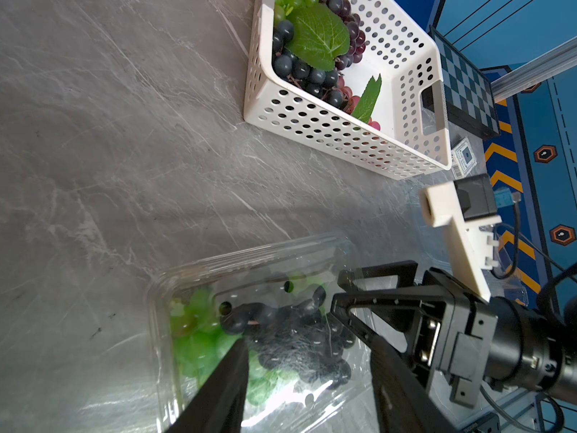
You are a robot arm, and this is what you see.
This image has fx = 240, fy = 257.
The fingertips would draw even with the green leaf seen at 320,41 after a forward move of 247mm.
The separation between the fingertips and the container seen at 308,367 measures 135mm.
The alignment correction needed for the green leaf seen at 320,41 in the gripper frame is 10mm right and 124mm up.
